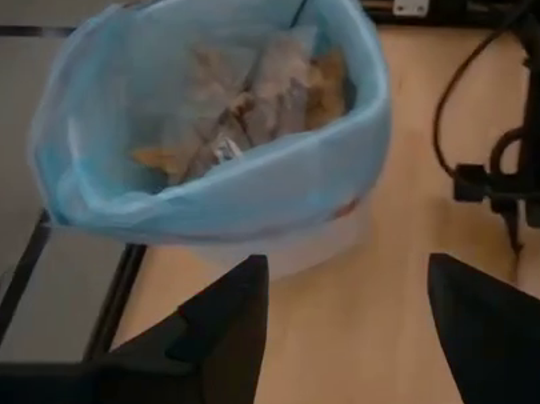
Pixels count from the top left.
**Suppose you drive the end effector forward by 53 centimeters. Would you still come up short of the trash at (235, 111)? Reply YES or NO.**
NO

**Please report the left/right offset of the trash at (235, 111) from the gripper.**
7.6 centimeters to the left

